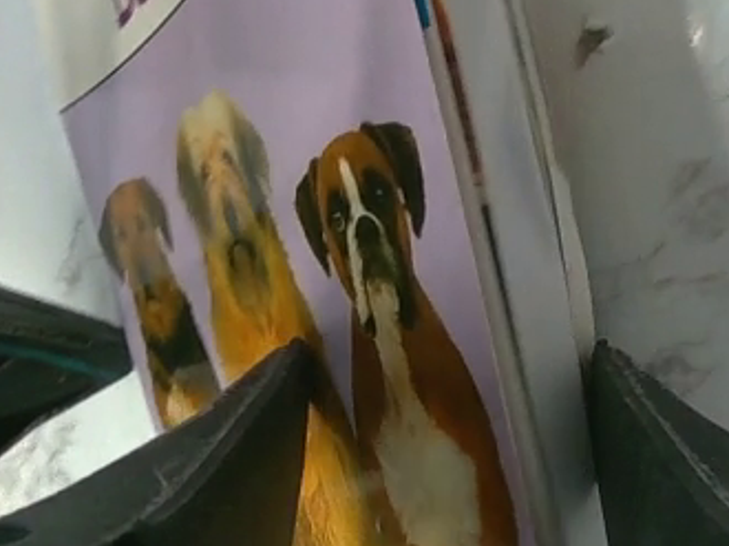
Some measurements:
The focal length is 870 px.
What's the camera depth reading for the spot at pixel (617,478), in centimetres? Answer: 12.6
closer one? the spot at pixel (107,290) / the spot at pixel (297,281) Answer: spot at pixel (297,281)
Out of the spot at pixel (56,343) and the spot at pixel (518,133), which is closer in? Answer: spot at pixel (518,133)
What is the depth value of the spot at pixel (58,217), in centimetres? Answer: 25.0
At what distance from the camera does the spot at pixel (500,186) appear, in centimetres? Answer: 12.8
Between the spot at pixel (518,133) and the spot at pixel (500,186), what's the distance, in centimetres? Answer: 0.9
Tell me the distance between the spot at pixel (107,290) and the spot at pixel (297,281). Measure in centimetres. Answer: 10.3
